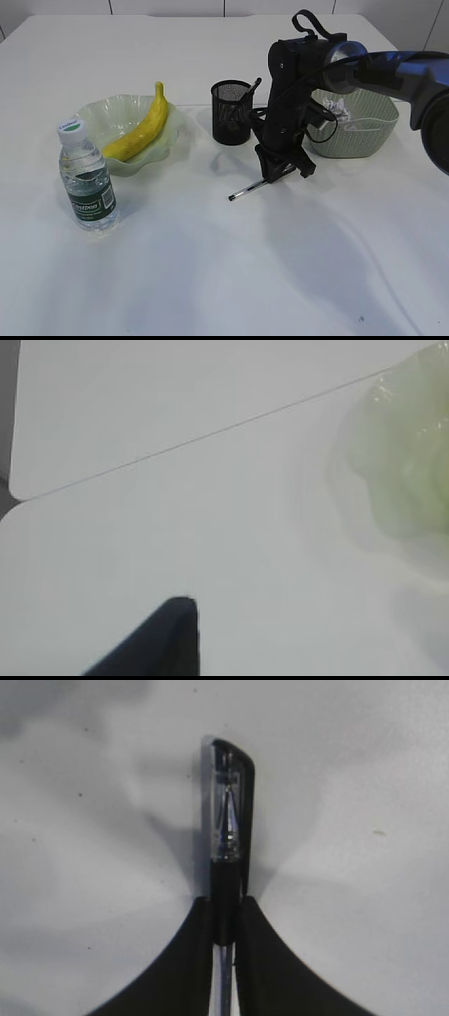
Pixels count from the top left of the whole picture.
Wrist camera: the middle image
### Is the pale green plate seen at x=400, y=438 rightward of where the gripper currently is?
Yes

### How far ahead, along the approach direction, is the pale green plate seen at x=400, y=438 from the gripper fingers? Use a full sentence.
Along the gripper's pointing direction, the pale green plate seen at x=400, y=438 lies ahead of the fingertips by 40 centimeters.

